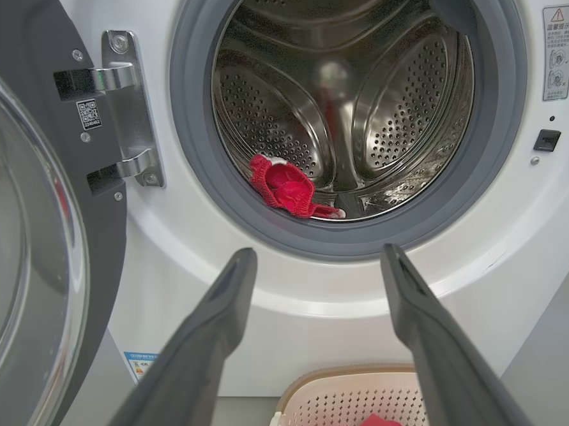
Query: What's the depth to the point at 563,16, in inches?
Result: Maybe 8.3 in.
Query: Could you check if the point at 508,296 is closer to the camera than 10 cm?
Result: No
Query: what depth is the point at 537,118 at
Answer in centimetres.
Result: Close to 25.7 cm.
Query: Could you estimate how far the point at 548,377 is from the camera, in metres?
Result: I'd say 0.499 m.
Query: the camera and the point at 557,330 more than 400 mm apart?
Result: Yes
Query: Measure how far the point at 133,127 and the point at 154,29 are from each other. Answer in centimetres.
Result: Estimated: 8.2 cm.
